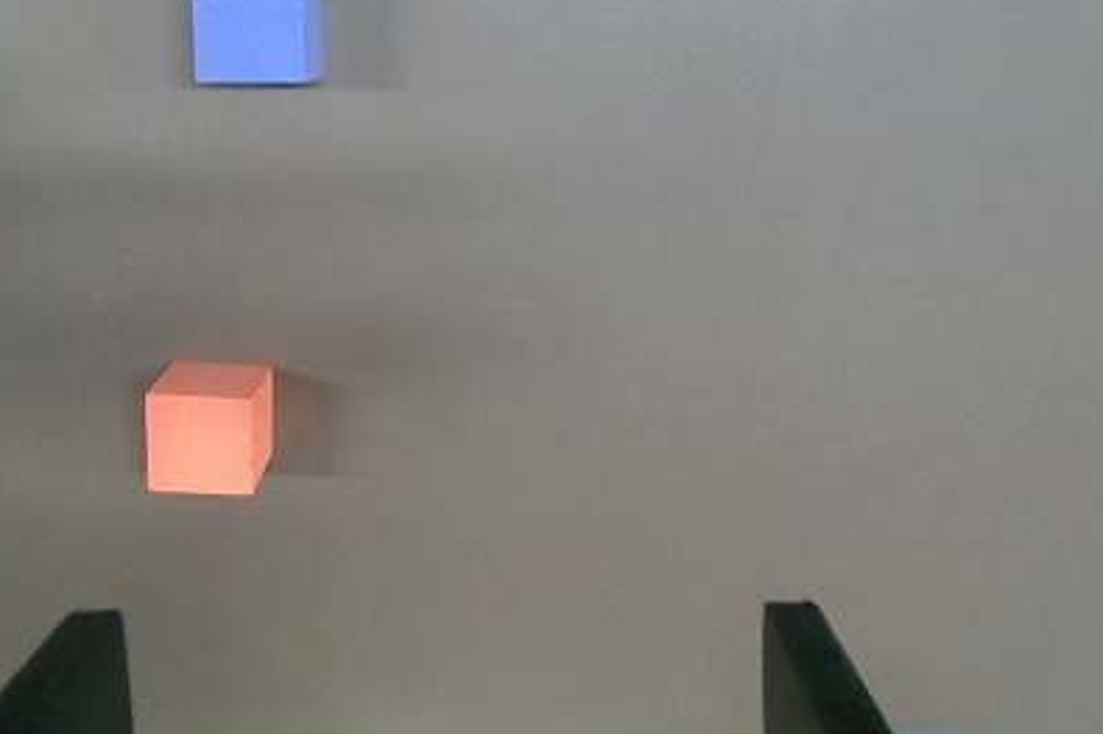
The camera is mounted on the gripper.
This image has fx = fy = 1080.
If the image is covered over from the top downward, is the orange block at pixel (210,414) hidden before the blue block at pixel (261,18)?
no
Cropping away the upper part of the picture bit by bit, which of the blue block at pixel (261,18) or the orange block at pixel (210,414) is the last to remain?
the orange block
